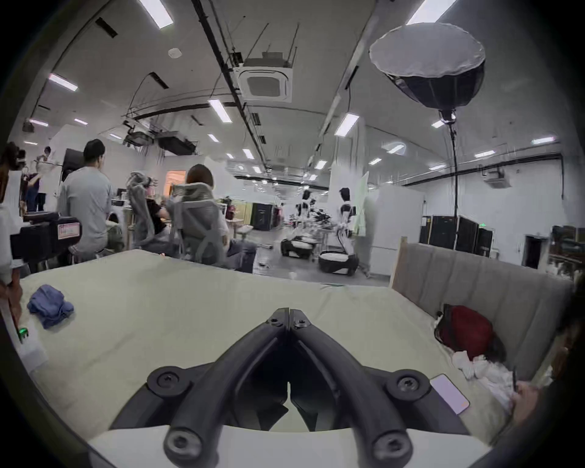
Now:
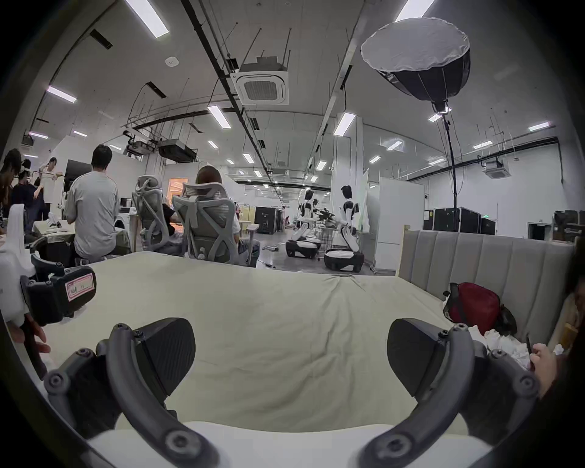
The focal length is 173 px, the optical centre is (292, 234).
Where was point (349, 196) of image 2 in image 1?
[347, 198]
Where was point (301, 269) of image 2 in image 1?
[295, 270]
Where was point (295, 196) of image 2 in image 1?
[293, 193]
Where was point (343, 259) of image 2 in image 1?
[337, 262]
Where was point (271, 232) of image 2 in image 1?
[267, 229]
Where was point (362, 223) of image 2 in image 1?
[359, 226]
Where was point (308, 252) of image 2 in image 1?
[303, 252]
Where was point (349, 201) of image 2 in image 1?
[347, 204]
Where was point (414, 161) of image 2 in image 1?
[415, 166]
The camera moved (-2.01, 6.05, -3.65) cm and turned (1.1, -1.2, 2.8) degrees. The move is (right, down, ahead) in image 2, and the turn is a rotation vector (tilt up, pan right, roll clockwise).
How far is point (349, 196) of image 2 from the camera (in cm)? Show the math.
Same point in image 1: (347, 198)
Lens distortion: small
Without the rotation = (347, 198) rotated by (-1.1, 1.2, -2.8) degrees = (349, 198)
Disparity in y = 198 - 196 = 2 px, too small to triangulate
Estimated depth ≈ 300.0 cm
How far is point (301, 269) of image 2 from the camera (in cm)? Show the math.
Same point in image 1: (295, 270)
Lens distortion: small
Without the rotation = (295, 270) rotated by (-1.1, 1.2, -2.8) degrees = (300, 273)
Disparity in y = 273 - 269 = 4 px, too small to triangulate
Estimated depth ≈ 291.4 cm
